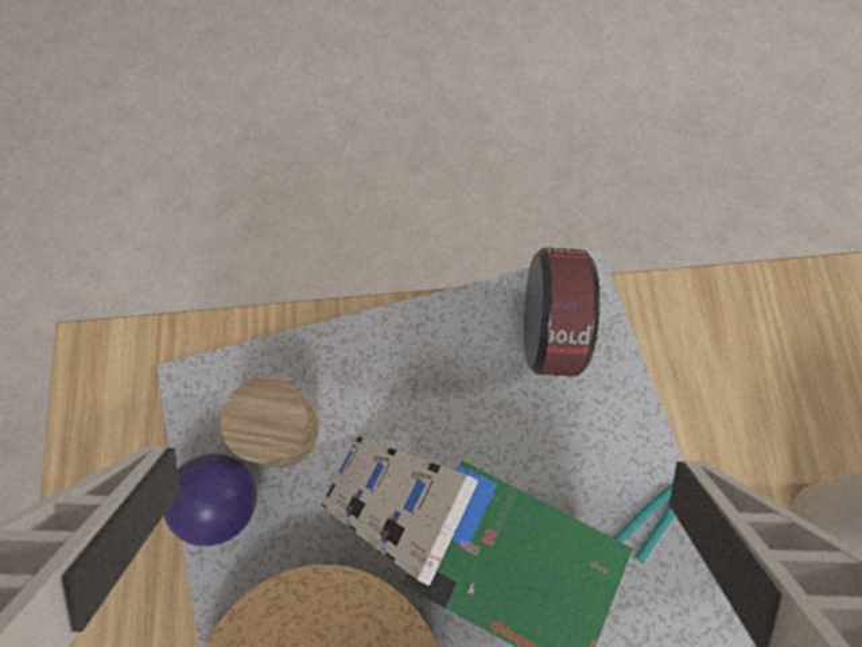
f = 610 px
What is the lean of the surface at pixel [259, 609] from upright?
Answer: Roughly 43°
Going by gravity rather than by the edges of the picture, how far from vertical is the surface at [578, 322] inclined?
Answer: Roughly 63°
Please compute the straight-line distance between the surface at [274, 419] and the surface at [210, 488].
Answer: Roughly 5 centimetres
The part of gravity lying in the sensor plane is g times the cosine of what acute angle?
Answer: Roughly 73°
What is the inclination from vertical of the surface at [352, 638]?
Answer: Roughly 90°
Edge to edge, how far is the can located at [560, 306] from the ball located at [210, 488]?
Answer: Roughly 19 centimetres
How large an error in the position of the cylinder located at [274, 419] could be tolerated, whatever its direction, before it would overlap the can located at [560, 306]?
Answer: Roughly 15 centimetres
